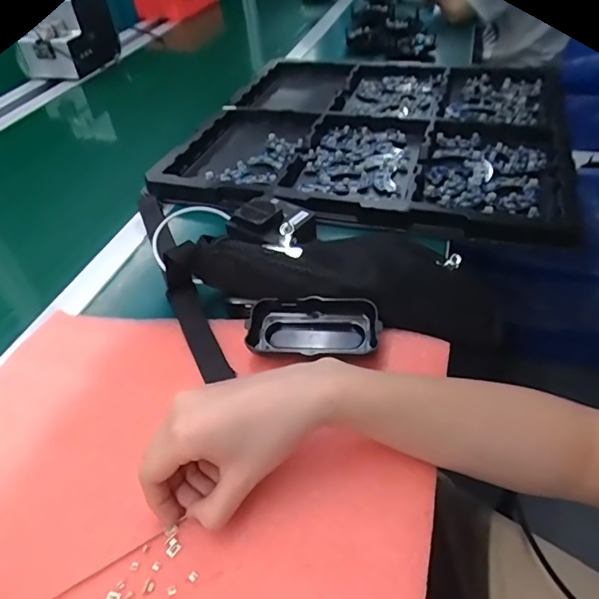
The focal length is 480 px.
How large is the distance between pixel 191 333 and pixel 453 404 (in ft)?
0.791

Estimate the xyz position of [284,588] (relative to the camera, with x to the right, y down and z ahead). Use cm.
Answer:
(-0.9, 17.2, 28.8)

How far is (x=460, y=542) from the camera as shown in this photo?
0.552 m

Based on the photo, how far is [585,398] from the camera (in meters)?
1.322

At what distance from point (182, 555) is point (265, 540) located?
2.09 inches

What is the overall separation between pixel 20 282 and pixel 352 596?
0.960m

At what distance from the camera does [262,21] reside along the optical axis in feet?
6.743

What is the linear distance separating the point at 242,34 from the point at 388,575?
219.8 cm

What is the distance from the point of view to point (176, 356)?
428 mm

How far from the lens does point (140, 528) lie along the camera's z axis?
12.51 inches

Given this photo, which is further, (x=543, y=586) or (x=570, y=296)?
(x=570, y=296)

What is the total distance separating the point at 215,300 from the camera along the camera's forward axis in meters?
0.469

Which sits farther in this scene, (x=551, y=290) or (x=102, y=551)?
(x=551, y=290)

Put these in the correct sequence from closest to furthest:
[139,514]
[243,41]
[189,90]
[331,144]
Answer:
1. [139,514]
2. [331,144]
3. [189,90]
4. [243,41]

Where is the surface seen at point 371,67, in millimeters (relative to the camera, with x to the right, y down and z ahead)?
(137, -443, 923)

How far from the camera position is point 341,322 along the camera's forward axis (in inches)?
16.70

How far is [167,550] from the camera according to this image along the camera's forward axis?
30.7cm

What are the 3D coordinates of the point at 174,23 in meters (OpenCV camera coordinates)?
(-0.367, -0.811, 1.420)

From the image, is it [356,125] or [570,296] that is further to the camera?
[570,296]

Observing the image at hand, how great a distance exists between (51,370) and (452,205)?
461mm

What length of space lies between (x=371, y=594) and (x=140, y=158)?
1304 mm

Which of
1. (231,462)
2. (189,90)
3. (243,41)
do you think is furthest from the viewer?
(243,41)

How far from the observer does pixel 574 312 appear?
3.650 ft
